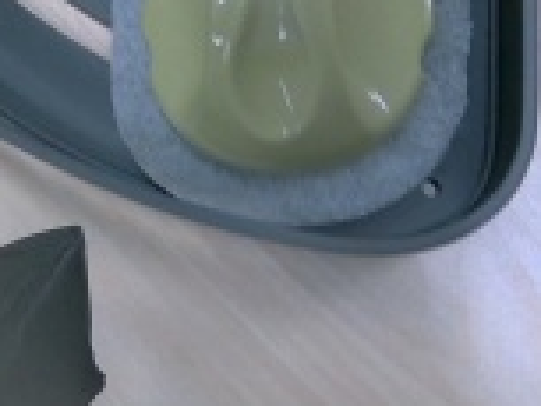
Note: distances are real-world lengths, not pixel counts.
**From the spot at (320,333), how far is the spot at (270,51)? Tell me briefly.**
Somewhere around 7.4 cm.

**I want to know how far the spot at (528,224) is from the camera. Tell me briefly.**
18.6 cm, roughly.

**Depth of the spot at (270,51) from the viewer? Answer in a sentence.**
Its depth is about 14.9 cm.

